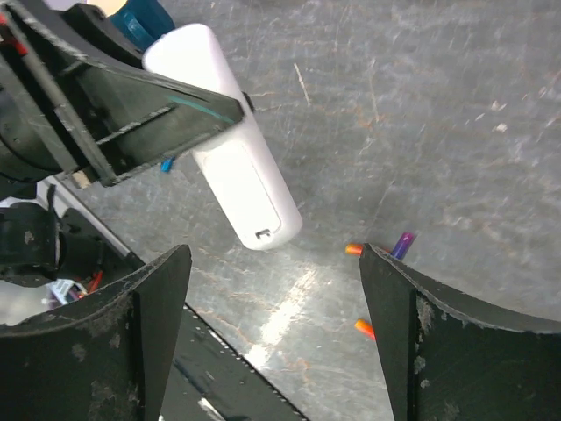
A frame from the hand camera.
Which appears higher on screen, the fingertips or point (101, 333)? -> the fingertips
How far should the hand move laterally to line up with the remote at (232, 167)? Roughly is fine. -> left: 25 mm
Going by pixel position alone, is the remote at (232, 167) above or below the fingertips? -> above
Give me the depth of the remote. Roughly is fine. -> ~206 mm
